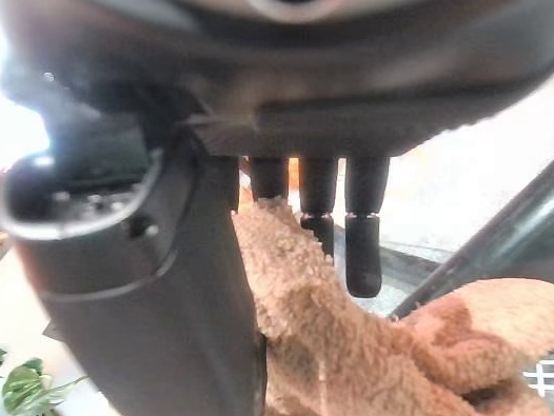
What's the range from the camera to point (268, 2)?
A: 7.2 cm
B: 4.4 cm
B
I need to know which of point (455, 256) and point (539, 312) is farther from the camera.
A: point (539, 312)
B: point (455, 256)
B
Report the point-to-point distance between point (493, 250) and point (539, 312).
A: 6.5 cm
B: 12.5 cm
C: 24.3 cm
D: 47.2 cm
B
